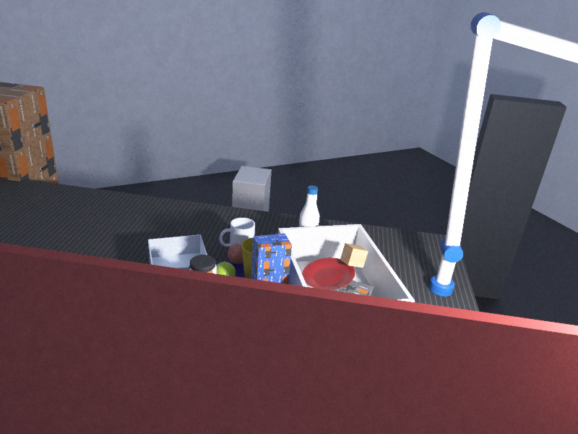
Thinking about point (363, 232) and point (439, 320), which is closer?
point (439, 320)

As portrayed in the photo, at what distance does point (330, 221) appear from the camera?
1809 millimetres

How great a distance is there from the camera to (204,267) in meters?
1.289

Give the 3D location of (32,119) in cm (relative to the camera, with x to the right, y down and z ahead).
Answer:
(-97.6, -37.0, 192.7)

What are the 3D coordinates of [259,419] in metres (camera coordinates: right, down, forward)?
(-0.047, 0.320, 0.800)

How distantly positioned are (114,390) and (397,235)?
3.842ft

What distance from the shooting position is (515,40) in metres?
1.138

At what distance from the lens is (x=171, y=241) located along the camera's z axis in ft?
4.962

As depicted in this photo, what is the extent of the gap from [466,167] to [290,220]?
27.17 inches

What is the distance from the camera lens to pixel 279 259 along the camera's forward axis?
129.6cm

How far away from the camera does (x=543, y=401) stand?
2.318 feet

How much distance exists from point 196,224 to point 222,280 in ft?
3.451

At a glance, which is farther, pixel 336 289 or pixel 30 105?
pixel 30 105

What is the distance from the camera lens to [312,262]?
1453 mm

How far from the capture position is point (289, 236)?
1.510 metres

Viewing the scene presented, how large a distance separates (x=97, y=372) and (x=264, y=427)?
27.9cm

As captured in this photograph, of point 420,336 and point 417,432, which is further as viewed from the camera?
point 417,432
